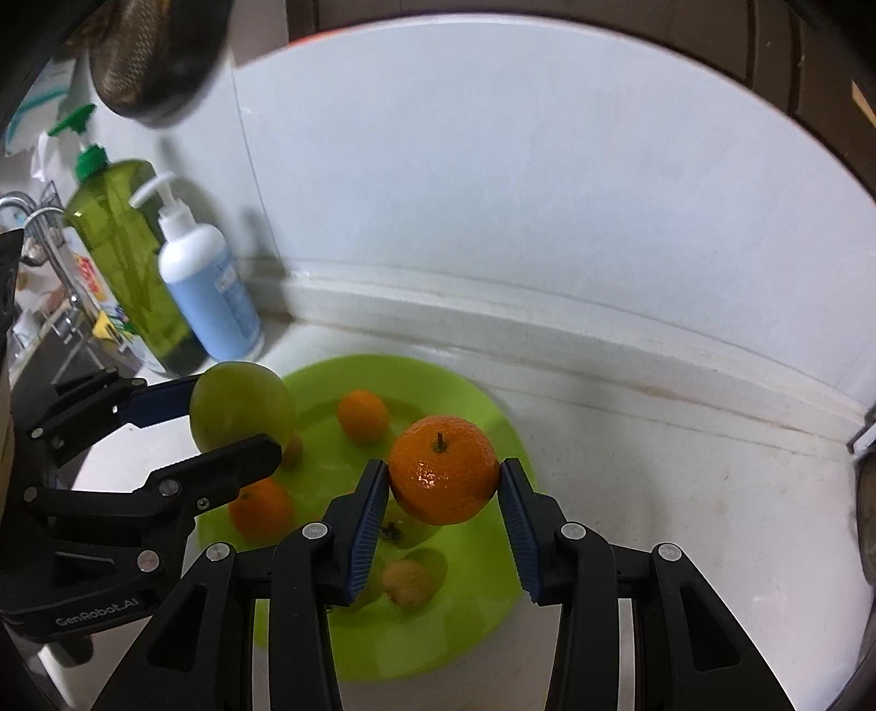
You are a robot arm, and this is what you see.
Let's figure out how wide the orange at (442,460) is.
about 0.038 metres
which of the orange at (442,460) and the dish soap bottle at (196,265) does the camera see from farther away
the dish soap bottle
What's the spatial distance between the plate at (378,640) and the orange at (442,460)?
about 0.123 metres
